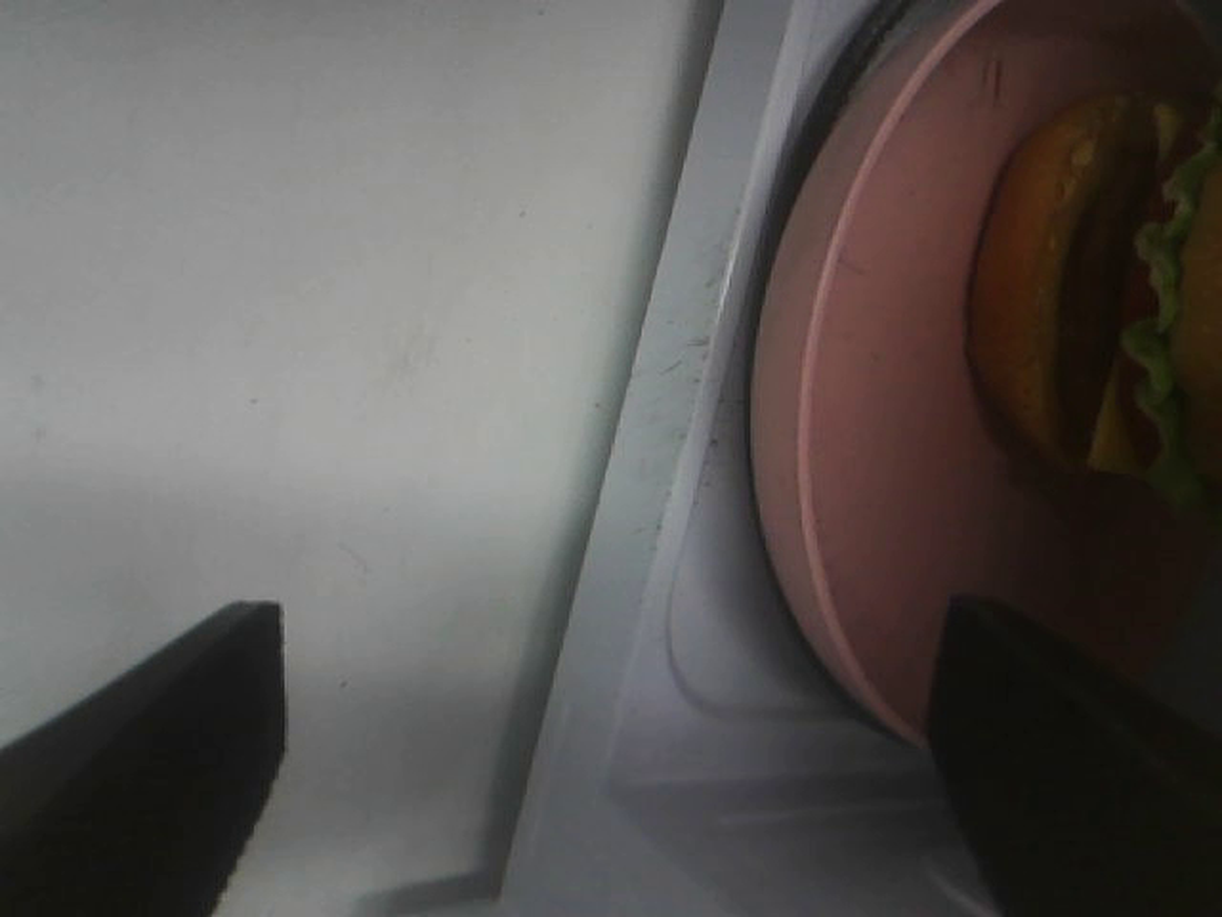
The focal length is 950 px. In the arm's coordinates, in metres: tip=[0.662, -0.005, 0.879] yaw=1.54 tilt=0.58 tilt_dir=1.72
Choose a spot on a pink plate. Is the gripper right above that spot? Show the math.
Pink plate: at (898, 507)
Going straight down, the gripper lands at: (306, 435)
Offset right in the picture ≈ 0.158 m
Offset up in the picture ≈ -0.036 m
Picture right, in the arm's axes = (cos(yaw), sin(yaw)) = (cos(1.54), sin(1.54)) = (0.031, 1.000)
Picture up, in the arm's axes = (-sin(yaw), cos(yaw)) = (-1.000, 0.031)
Move = offset right × picture right + offset up × picture up = 0.158 × (0.031, 1.000) + (-0.036) × (-1.000, 0.031) = (0.041, 0.157) m
Target = tip + move = (0.662, -0.005) + (0.041, 0.157) = (0.703, 0.152) m
Length of the move = √(0.041² + 0.157²) = 0.162 m
Lined up (within 0.02 m)? 0.162 ≥ 0.02, so no
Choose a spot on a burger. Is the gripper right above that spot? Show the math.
Burger: at (1096, 281)
Going straight down, the gripper lands at: (306, 435)
Offset right in the picture ≈ 0.203 m
Offset up in the picture ≈ 0.030 m
Picture right, in the arm's axes = (cos(yaw), sin(yaw)) = (cos(1.54), sin(1.54)) = (0.031, 1.000)
Picture up, in the arm's axes = (-sin(yaw), cos(yaw)) = (-1.000, 0.031)
Move = offset right × picture right + offset up × picture up = 0.203 × (0.031, 1.000) + 0.030 × (-1.000, 0.031) = (-0.024, 0.204) m
Target = tip + move = (0.662, -0.005) + (-0.024, 0.204) = (0.638, 0.199) m
Length of the move = √((-0.024)² + 0.204²) = 0.205 m
Lined up (within 0.02 m)? 0.205 ≥ 0.02, so no
